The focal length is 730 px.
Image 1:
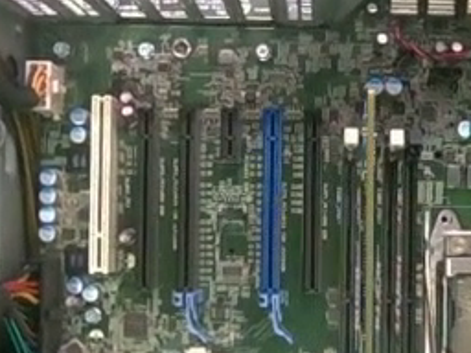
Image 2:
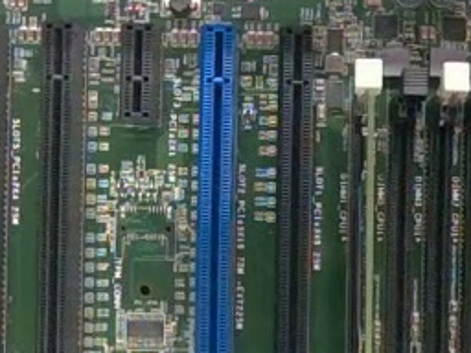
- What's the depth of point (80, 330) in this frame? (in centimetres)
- 20.3 cm.
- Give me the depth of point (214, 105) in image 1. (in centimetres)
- 36.9 cm.
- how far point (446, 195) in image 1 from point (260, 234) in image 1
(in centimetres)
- 9.5 cm.
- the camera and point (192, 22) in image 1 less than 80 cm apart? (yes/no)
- Yes.
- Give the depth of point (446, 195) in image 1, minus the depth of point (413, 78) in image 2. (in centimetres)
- 17.5 cm.
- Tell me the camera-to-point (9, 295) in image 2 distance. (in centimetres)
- 20.5 cm.
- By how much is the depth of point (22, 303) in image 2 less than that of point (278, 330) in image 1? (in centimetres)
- 14.7 cm.
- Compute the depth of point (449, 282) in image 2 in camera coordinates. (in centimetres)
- 19.2 cm.
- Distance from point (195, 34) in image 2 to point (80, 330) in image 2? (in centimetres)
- 8.7 cm.
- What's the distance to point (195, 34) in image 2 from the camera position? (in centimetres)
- 20.4 cm.
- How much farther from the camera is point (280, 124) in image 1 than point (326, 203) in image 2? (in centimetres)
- 16.2 cm.
